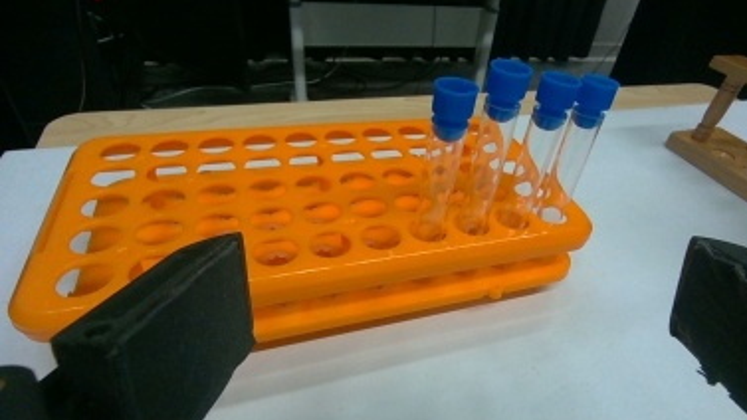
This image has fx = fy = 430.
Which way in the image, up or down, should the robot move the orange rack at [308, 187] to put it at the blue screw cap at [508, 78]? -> up
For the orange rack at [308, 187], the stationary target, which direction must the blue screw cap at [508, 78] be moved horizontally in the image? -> left
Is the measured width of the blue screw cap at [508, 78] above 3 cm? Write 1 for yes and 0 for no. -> 0
